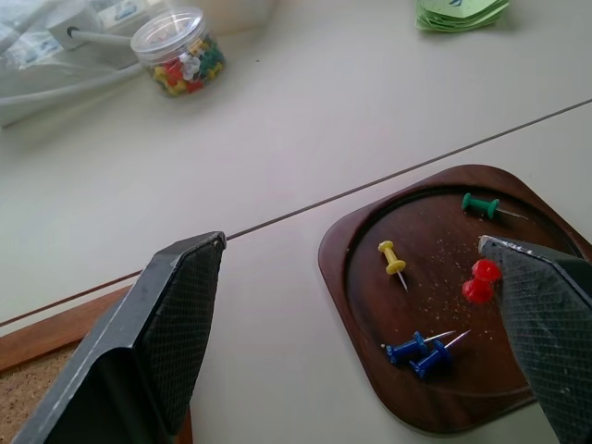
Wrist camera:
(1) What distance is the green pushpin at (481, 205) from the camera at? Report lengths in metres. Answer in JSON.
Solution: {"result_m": 0.179}
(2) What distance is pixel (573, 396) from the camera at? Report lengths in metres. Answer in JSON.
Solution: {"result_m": 0.065}
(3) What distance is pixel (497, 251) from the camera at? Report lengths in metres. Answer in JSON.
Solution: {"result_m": 0.090}
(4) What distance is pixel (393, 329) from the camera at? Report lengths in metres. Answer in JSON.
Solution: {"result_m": 0.154}
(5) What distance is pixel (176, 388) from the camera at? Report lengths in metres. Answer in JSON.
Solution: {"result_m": 0.065}
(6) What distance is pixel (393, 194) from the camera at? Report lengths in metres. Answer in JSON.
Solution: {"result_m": 0.197}
